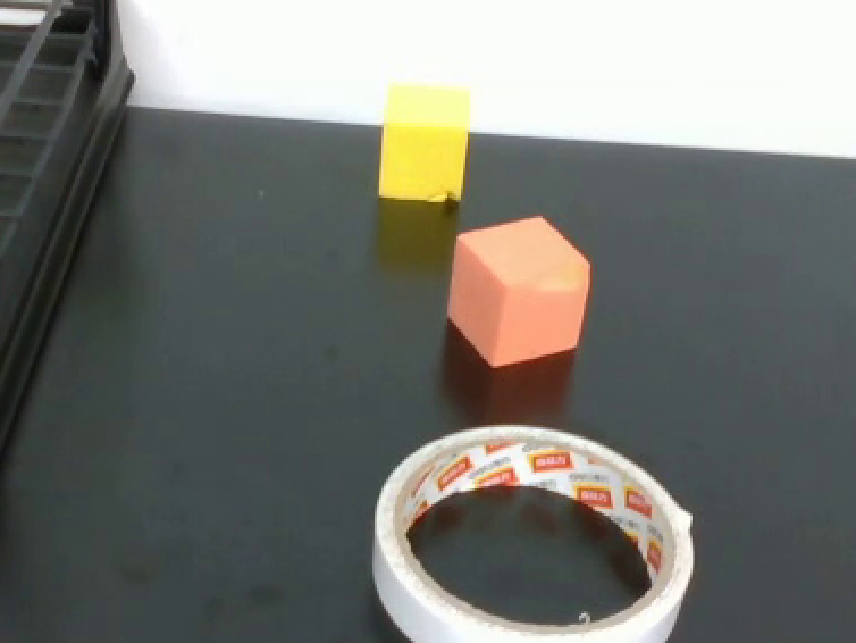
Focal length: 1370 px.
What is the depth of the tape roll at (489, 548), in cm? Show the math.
Physical span: about 9.0 cm
Edges: (376, 520), (682, 597)
Span in the image = sqrt((682 - 376)^2 + (597 - 520)^2) = 316 px
Depth = focal length * physical span / span in the image = 1370 * 9.0 / 316 = 39.0 cm
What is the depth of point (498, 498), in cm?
44.5
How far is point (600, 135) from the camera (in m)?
0.658
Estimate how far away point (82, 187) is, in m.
0.560
